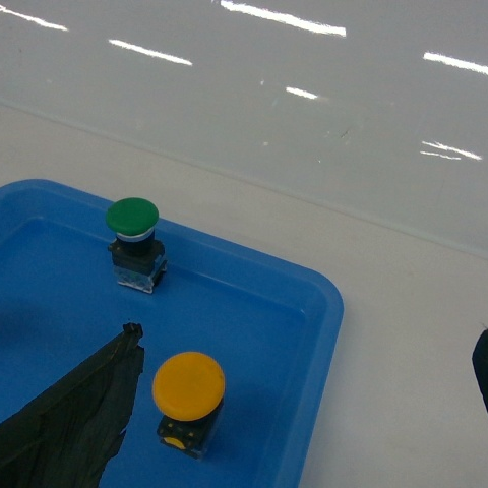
side shift to align with the green button at column 134, row 243 = 11.2 cm left
the yellow button at column 188, row 400 left/right of gripper = Left
depth at the green button at column 134, row 243 = 30.1 cm
fingers to the yellow button at column 188, row 400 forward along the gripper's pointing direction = 6.7 cm
